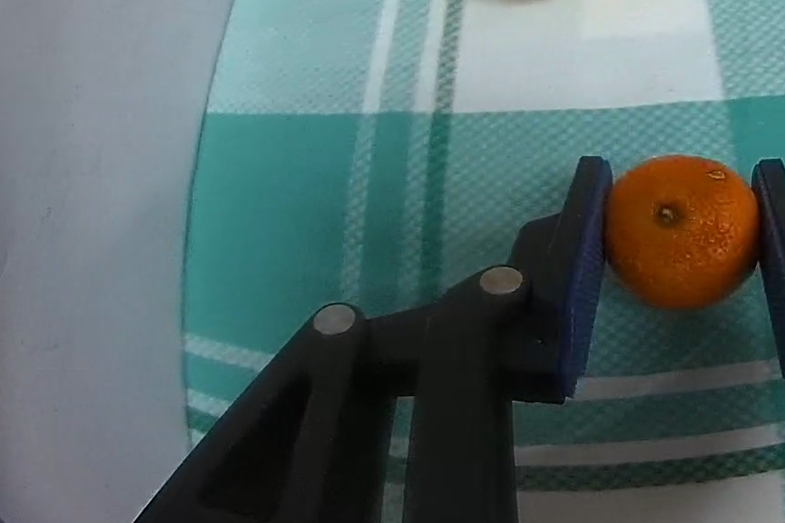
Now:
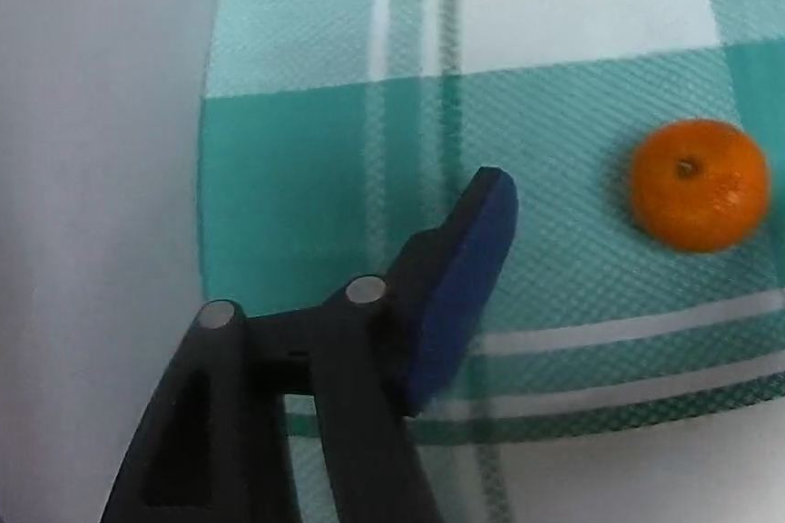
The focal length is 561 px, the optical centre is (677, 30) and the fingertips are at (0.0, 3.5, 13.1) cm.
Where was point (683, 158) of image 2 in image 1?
[664, 203]
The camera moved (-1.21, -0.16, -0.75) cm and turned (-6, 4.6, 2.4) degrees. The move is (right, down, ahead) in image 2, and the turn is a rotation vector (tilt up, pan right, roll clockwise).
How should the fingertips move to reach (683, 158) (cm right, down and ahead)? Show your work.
Match in image 1: (664, 203)
Lens distortion: small
Corrected for the turn = (664, 203) rotated by (6, -4.6, -2.4) degrees = (626, 142)
Disparity in x = 626 - 683 = -57 px
Pixels from centre = 626 - 677 = -51 px
Depth = (focal length * move right - pixels from centre * move ahead) / disparity = (561 * (-1.21) - (-51) * (-0.75)) / (-57) = (-678.81 - 38.25) / (-57) = -717.06 / (-57) = 12.6 cm
Right of the camera = (x - centre x) * depth / focal length = (683 - 677) * 12.6 / 561 = 0.1 cm
Down from the camera = (y - centre y) * depth / focal length = (158 - 30) * 12.6 / 561 = 2.9 cm
From the fingertips = (right, down, depth) - fingertips = (0.1, 2.9, 12.6) - (0.0, 3.5, 13.1) = (0.1, -0.6, -0.5) cm
If I closed now, would that point be between the fingertips? yes
